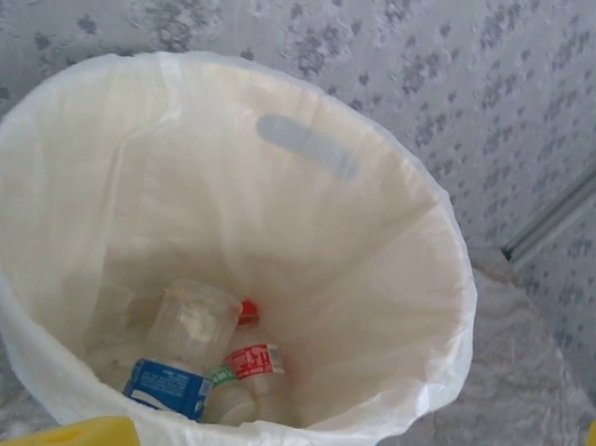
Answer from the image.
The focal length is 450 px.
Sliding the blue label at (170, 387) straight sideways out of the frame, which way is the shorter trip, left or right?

Left

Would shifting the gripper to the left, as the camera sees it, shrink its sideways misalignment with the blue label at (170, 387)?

Yes

